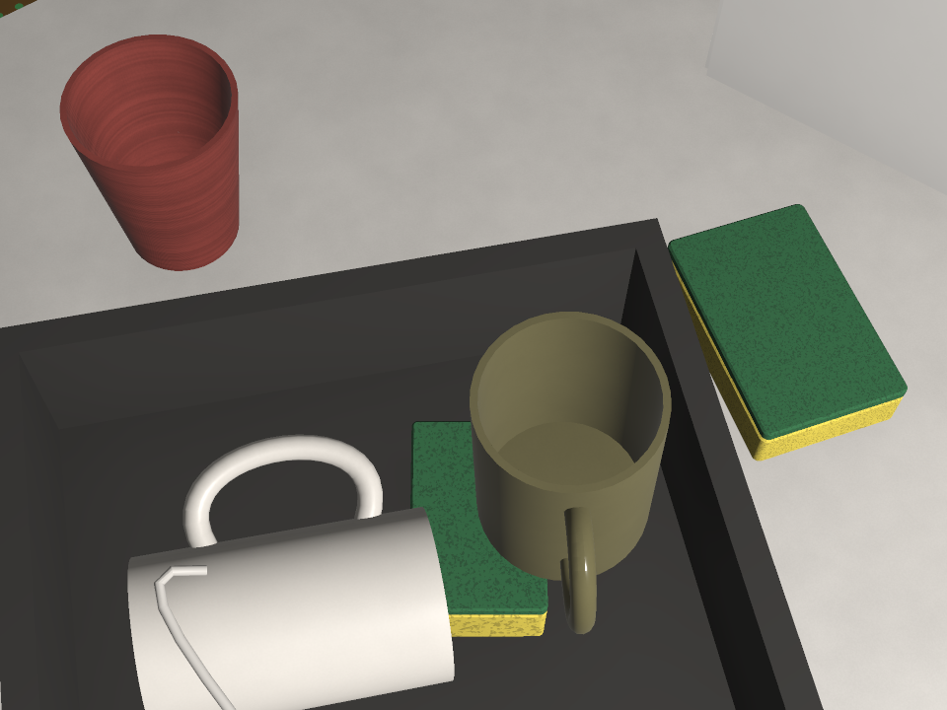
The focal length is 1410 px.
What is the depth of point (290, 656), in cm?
51.4
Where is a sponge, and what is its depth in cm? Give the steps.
Pixel: (783, 332)
Opposite edges: (753, 217), (828, 438)
Apparent size = sqrt((828 - 753)**2 + (438 - 217)**2) = 233 px
True size ~ 11.6 cm
Depth = focal length * true size / apparent size = 1410 * 11.6 / 233 = 70.2 cm
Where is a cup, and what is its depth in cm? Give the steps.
Pixel: (159, 124)
Opposite edges: (113, 44), (232, 242)
Apparent size = sqrt((232 - 113)**2 + (242 - 44)**2) = 231 px
True size ~ 11.3 cm
Depth = focal length * true size / apparent size = 1410 * 11.3 / 231 = 69.0 cm
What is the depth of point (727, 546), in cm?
57.0
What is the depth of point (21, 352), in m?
0.602
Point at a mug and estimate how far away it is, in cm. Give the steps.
Pixel: (294, 599)
Opposite edges: (129, 599), (435, 548)
Apparent size = sqrt((435 - 129)**2 + (599 - 548)**2) = 310 px
True size ~ 11.3 cm
Depth = focal length * true size / apparent size = 1410 * 11.3 / 310 = 51.4 cm
